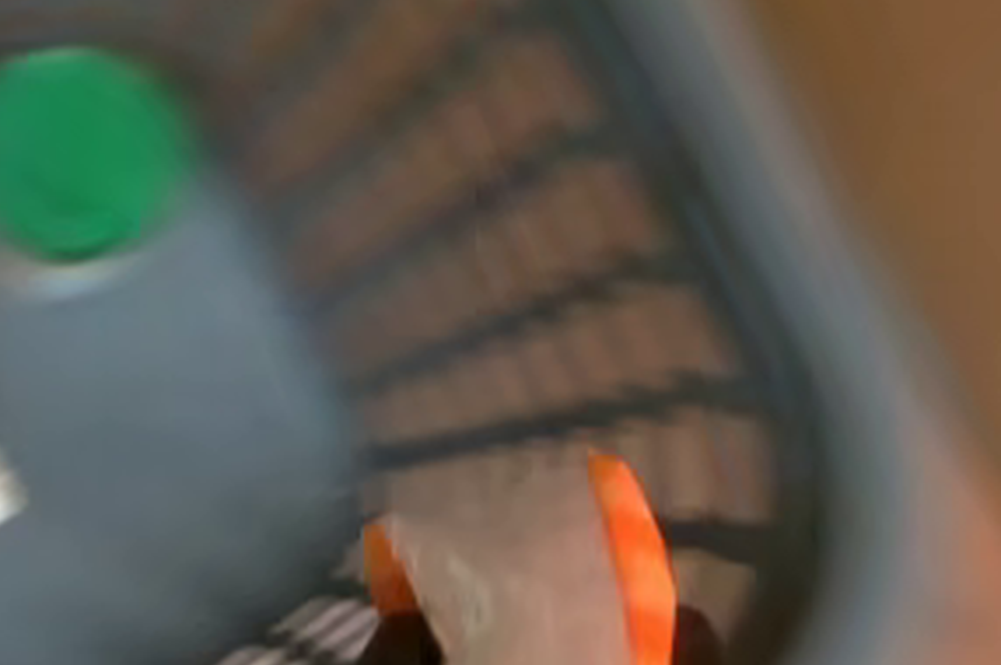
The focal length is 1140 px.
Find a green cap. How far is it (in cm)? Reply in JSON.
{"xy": [75, 152], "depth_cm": 35.6}
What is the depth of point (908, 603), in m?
0.231
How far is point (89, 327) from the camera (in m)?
0.427
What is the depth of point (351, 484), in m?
0.452
